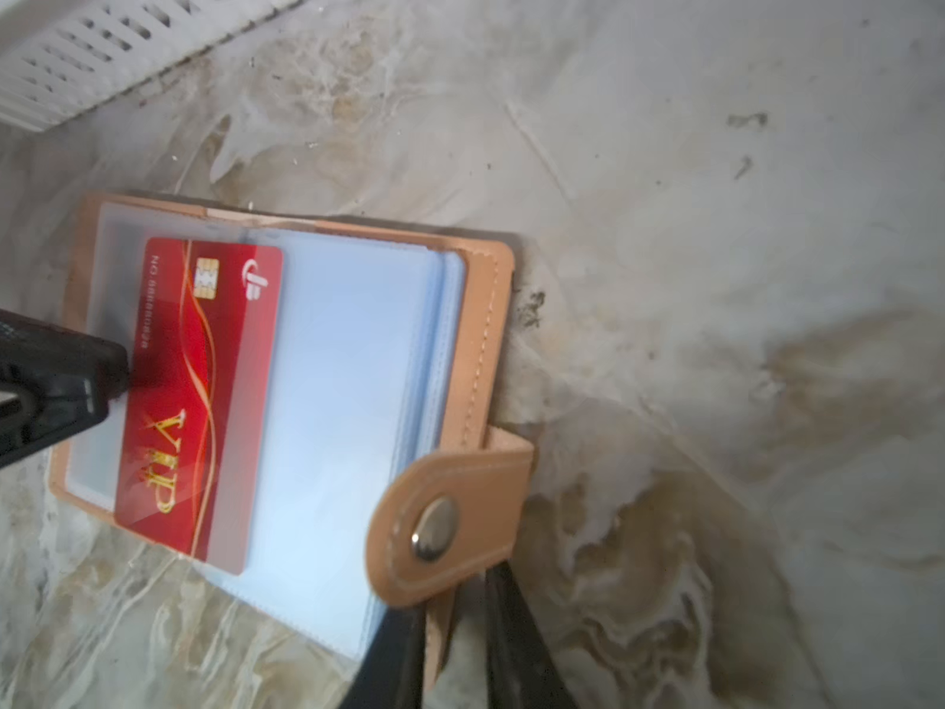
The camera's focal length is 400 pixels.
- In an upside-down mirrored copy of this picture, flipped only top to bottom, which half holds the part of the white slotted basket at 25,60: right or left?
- Left.
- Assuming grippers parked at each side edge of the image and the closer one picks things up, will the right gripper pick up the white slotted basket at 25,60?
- No.
